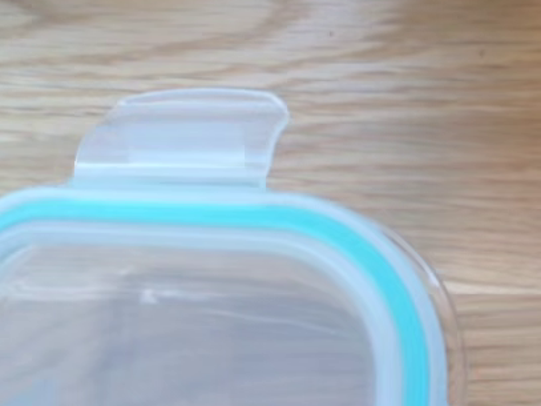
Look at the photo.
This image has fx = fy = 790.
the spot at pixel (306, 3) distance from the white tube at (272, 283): not in frame
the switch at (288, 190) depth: not in view
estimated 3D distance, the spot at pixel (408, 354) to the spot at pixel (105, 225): 10.1 cm
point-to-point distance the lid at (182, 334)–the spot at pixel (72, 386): 3.9 cm
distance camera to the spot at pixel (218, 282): 24.0 cm
